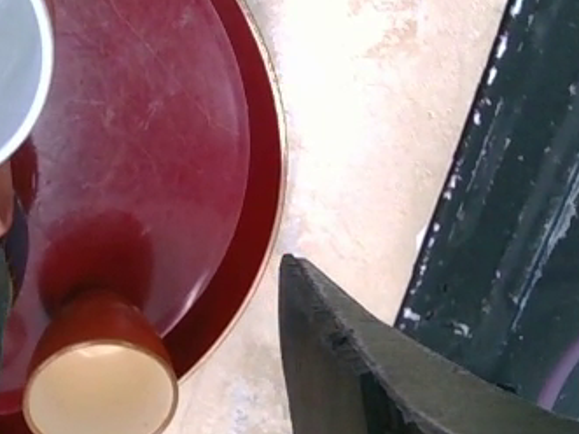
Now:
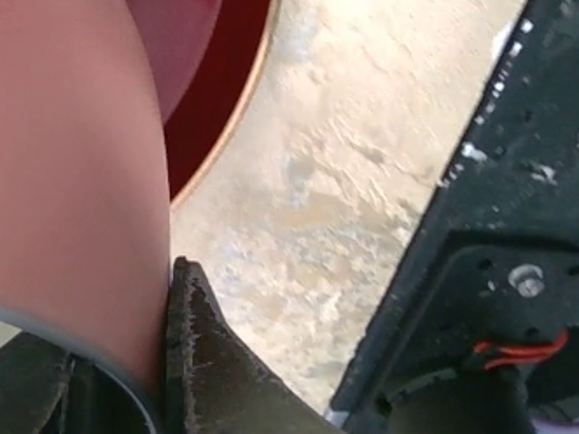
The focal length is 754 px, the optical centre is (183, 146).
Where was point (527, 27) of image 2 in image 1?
[436, 228]
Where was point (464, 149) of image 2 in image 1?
[404, 312]
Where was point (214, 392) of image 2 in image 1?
on the gripper
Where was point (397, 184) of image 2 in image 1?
hidden
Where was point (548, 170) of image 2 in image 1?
[464, 327]
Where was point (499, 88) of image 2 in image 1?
[423, 269]
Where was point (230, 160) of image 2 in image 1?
[242, 323]
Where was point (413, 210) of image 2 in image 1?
hidden
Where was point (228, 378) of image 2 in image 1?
on the gripper
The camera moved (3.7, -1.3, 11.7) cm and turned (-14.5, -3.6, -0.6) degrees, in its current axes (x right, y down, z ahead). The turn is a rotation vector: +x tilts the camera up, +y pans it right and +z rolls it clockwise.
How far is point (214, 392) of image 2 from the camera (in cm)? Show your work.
Same point in image 1: it moves with the camera, so can't triangulate
Estimated depth ≈ 8.1 cm
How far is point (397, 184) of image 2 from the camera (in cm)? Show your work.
Same point in image 1: hidden, so can't triangulate
Estimated depth ≈ 28.3 cm
